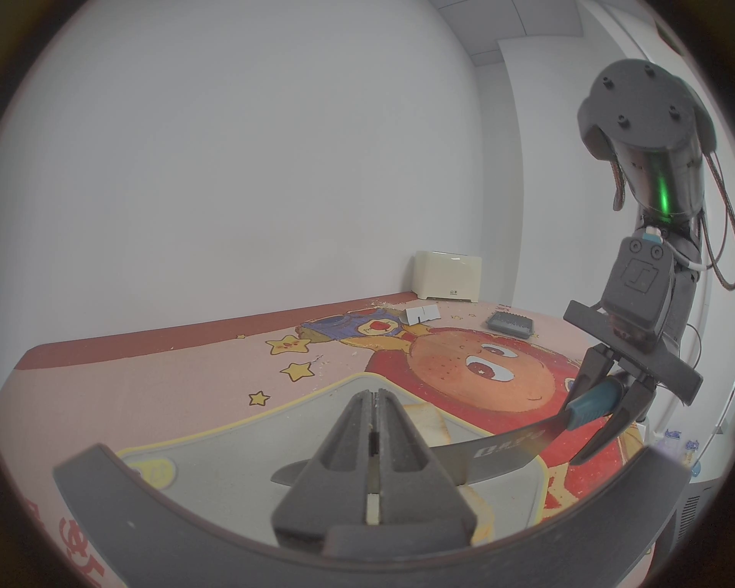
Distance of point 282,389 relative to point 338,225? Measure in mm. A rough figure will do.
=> 402
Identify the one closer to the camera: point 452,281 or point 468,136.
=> point 452,281
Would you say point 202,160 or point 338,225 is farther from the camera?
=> point 338,225
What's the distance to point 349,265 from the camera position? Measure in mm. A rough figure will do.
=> 530
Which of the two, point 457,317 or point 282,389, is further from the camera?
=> point 457,317
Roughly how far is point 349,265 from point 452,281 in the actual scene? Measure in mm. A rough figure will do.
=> 352
